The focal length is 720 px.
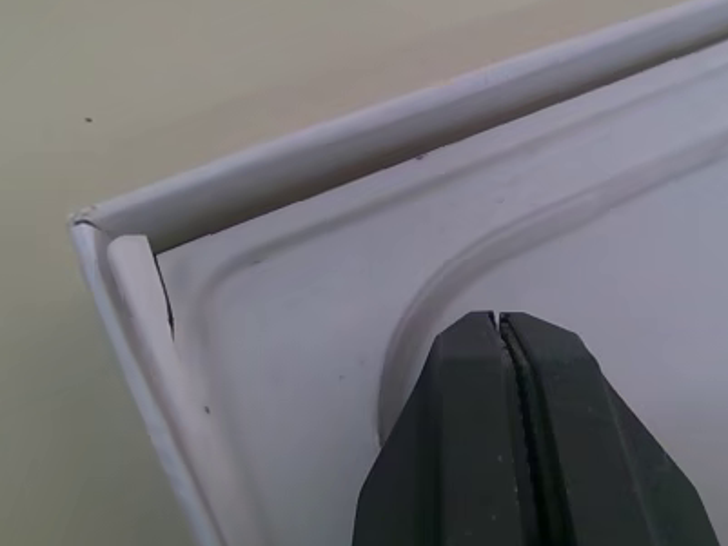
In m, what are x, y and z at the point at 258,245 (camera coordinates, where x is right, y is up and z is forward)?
(-0.014, 0.004, 0.101)

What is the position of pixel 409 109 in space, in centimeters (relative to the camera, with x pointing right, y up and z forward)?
(0.7, 2.5, 10.9)

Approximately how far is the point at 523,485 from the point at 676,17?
98 mm

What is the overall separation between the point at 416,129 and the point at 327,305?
32 millimetres

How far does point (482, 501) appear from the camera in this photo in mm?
60

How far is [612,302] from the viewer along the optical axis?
4.27 inches

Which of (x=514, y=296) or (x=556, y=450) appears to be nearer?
(x=556, y=450)

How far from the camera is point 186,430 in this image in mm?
90

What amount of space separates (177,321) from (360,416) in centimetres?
2.7

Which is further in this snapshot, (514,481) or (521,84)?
(521,84)

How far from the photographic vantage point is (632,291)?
11.0 cm

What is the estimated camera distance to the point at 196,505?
85 millimetres

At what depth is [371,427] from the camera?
9.4 cm

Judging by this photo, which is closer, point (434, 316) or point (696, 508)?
point (696, 508)

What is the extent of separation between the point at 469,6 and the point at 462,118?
33 millimetres

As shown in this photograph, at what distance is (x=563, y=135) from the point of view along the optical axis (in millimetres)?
115

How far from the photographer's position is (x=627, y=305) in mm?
108

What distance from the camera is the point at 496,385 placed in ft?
0.242

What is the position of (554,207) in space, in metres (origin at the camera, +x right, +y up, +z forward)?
(0.030, 0.010, 0.111)

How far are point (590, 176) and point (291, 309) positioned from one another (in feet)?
0.174

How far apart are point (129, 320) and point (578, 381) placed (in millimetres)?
56
